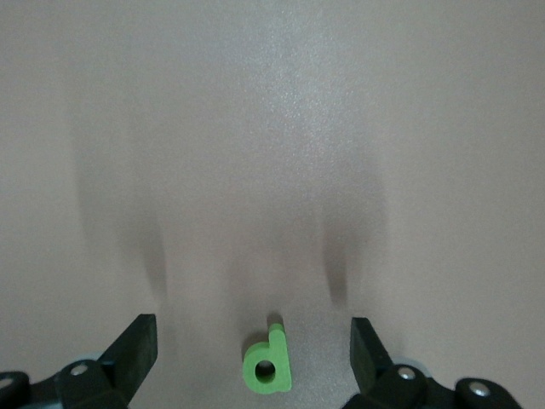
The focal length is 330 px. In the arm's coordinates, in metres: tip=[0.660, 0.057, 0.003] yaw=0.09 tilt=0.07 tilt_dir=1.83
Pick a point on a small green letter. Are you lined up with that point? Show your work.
Small green letter: at (266, 378)
Where the gripper would land: (255, 326)
Error right in the picture ~ 0.006 m
Error up in the picture ~ -0.028 m
Picture right, in the arm's axes = (cos(yaw), sin(yaw)) = (cos(0.09), sin(0.09)) = (0.996, 0.090)
Picture up, in the arm's axes = (-sin(yaw), cos(yaw)) = (-0.090, 0.996)
Move = error right * picture right + error up * picture up = 0.006 * (0.996, 0.090) + (-0.028) * (-0.090, 0.996) = (0.008, -0.027) m
Target = tip + move = (0.660, 0.057) + (0.008, -0.027) = (0.668, 0.030) m
Distance to move = sqrt(0.008**2 + (-0.027)**2) = 0.028 m
Lined up (within 0.02 m)? 0.028 >= 0.02, so no
